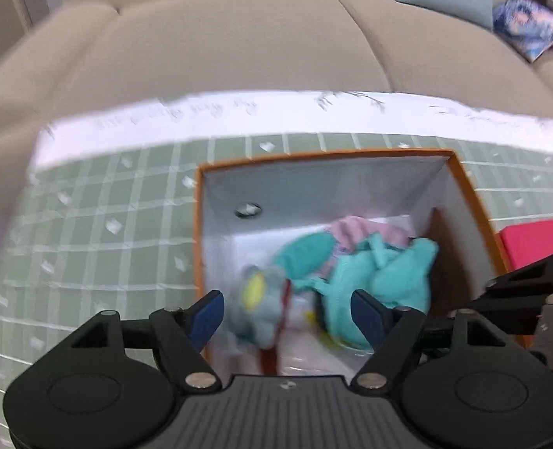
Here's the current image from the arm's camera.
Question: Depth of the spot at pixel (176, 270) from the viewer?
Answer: 27.6 centimeters

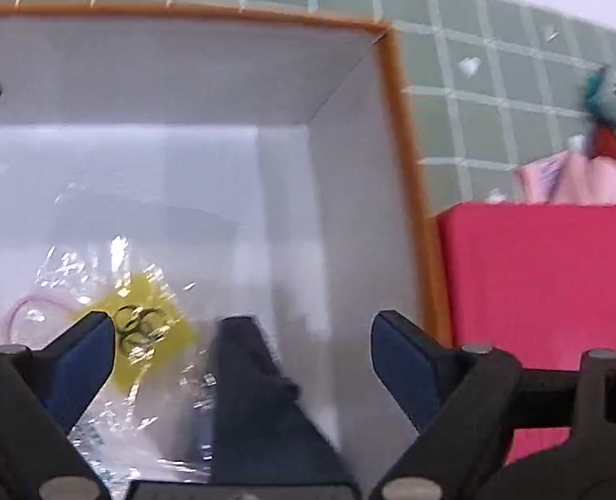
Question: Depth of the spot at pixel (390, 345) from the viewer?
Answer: 12.9 centimeters

